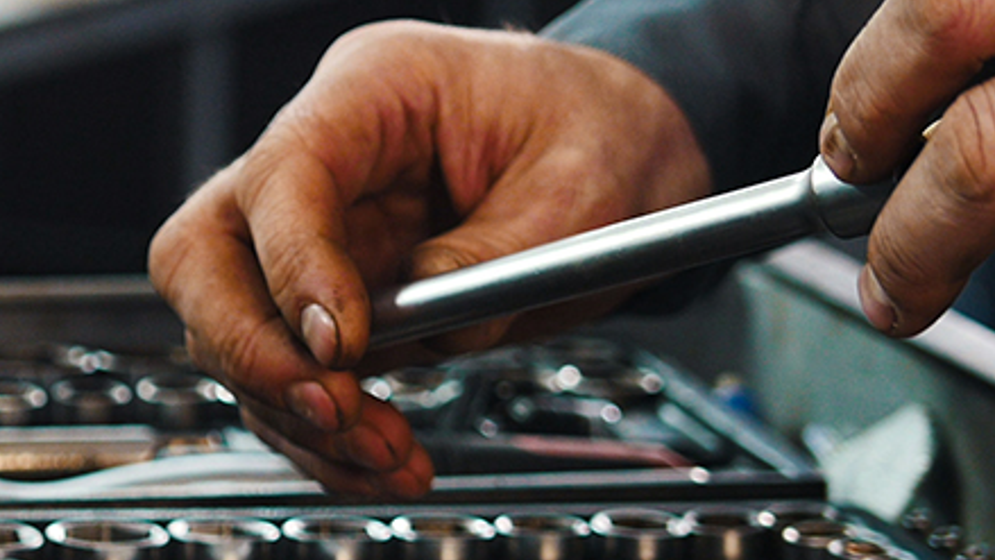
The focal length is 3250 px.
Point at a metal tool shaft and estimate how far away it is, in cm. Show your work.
Pixel: (628, 252)
Edge pixels: (370, 320), (891, 184)
Size in the image = √((891 - 370)² + (320 - 184)²) = 538 px
Physical size ≈ 13.0 cm
Depth = focal length × physical size / size in the image = 3250 × 13.0 / 538 = 78.5 cm
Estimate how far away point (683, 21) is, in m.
0.975
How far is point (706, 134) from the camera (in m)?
0.969
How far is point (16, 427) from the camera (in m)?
1.002
